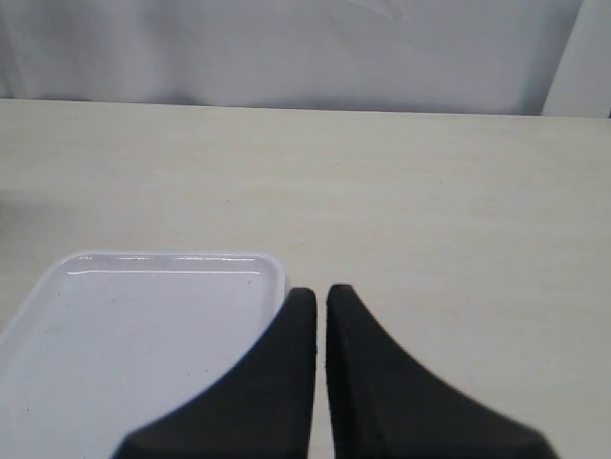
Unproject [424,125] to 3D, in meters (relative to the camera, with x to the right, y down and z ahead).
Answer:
(0.169, -0.121, 0.666)

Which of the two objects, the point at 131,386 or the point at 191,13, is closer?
the point at 131,386

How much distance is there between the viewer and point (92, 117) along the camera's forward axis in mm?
680

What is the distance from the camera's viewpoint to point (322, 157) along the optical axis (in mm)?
587

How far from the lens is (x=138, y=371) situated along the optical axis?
33.1cm

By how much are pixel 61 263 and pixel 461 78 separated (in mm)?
578

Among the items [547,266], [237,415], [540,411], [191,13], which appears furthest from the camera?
[191,13]

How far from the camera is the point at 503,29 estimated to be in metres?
0.650

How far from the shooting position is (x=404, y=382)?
7.2cm

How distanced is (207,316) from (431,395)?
1.063 ft

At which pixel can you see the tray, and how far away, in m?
[144, 326], 0.364 m

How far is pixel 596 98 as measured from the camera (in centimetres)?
68.1

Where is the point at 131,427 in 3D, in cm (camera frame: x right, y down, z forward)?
(-10.9, 13.6, 29.8)

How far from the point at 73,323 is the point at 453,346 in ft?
0.949

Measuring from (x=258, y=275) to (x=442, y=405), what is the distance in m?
0.353

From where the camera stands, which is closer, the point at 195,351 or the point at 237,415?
the point at 237,415

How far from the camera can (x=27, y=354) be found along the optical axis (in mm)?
342

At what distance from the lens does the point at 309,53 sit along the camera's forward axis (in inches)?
26.97
